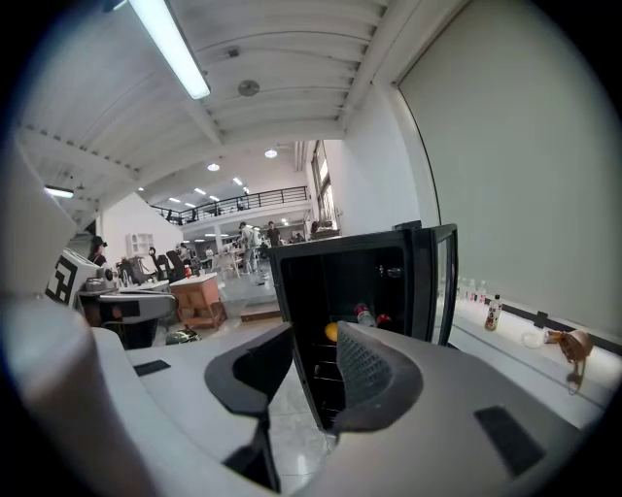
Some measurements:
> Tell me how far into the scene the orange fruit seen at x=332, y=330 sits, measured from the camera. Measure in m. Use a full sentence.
In this image, the depth of the orange fruit seen at x=332, y=330 is roughly 0.511m.
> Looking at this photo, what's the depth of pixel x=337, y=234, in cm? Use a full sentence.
In this image, the depth of pixel x=337, y=234 is roughly 273.4cm.
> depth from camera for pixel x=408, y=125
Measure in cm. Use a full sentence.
The camera is separated from pixel x=408, y=125 by 110.9cm.
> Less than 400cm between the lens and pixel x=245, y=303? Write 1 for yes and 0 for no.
1
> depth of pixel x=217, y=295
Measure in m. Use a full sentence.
Pixel x=217, y=295 appears at a camera distance of 2.160m.
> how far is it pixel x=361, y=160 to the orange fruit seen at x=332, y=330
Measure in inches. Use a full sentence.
The orange fruit seen at x=332, y=330 lies at a distance from pixel x=361, y=160 of about 93.3in.
